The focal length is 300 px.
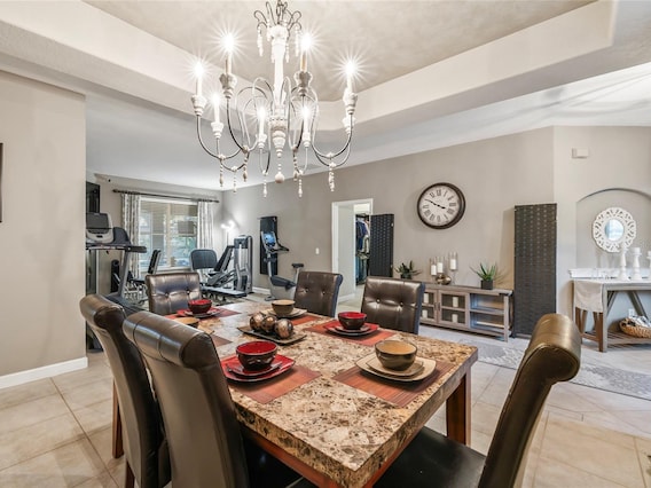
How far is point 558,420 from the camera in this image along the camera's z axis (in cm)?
226

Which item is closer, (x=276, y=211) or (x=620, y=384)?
(x=620, y=384)

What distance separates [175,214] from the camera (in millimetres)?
7699

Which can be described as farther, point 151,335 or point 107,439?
point 107,439

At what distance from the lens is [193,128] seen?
385cm

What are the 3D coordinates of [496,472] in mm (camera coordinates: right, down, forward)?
(410, 550, 741)

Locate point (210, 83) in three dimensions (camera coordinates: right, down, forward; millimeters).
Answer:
(-1049, -1457, 2661)

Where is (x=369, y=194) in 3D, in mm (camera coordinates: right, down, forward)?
(776, -896, 5423)

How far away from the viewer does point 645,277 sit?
380 centimetres

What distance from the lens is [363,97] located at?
316cm

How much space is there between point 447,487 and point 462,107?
9.39ft

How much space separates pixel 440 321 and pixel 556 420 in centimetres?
216

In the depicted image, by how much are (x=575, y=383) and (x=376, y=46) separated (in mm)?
3405

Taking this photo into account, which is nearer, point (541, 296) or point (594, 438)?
point (594, 438)

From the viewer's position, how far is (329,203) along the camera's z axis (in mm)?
5963

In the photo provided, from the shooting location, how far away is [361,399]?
101 centimetres

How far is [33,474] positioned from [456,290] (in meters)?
4.40

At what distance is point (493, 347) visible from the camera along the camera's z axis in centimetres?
370

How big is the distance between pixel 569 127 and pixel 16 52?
5.49 meters

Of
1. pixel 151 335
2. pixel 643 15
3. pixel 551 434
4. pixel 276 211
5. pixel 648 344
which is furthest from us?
pixel 276 211

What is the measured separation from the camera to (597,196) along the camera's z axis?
401cm

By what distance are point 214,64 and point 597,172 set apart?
4.61 m

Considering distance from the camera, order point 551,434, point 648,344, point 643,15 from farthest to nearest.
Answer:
point 648,344
point 551,434
point 643,15
